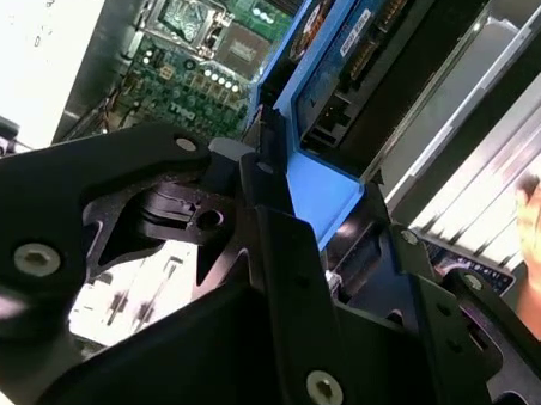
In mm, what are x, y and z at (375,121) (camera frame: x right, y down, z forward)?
(31, -24, 140)

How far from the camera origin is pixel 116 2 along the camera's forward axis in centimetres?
32.8

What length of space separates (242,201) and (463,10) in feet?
0.262

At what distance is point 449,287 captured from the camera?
0.392 feet

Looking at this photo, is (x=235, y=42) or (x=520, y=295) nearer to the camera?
(x=235, y=42)

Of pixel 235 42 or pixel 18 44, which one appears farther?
pixel 235 42

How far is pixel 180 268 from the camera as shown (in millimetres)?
574

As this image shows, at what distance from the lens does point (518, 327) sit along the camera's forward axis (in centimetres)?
11.0

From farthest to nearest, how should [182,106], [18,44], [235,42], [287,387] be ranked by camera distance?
[182,106] → [235,42] → [18,44] → [287,387]

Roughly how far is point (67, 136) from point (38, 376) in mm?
357

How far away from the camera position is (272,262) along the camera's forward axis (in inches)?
3.28

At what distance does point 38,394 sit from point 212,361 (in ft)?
0.075

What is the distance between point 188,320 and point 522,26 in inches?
12.31

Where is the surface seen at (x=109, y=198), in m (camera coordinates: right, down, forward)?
(-0.029, -0.001, 0.087)

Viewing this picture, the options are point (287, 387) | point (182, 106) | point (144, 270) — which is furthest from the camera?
point (144, 270)

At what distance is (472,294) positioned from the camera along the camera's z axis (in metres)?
0.114

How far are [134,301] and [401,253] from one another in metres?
0.564

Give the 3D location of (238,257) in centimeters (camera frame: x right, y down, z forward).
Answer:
(-0.6, 1.1, 9.6)

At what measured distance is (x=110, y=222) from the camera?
93 mm

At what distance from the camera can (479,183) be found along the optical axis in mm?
535

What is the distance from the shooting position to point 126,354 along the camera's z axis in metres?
0.065

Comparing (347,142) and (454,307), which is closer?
(454,307)

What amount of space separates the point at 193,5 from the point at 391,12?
13.28 inches
